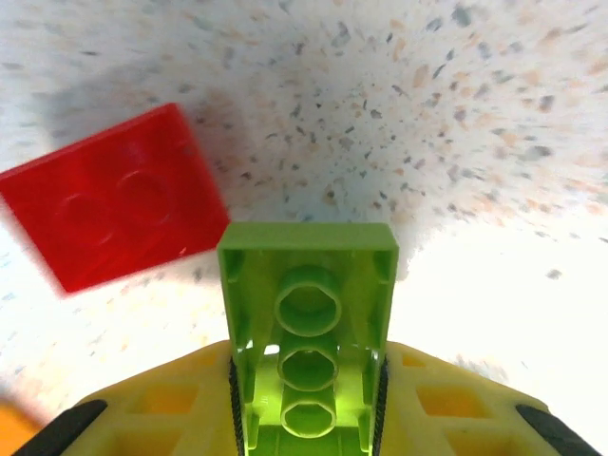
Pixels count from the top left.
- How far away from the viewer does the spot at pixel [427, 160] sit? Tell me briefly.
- The spot at pixel [427, 160] is at a depth of 9.5 cm.
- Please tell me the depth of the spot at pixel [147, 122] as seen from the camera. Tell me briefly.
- From the lens, the spot at pixel [147, 122] is about 7.6 cm away.
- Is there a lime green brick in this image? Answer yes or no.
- yes
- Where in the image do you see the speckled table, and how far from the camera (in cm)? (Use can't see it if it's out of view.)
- [456, 142], 9.3 cm
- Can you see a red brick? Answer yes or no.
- yes
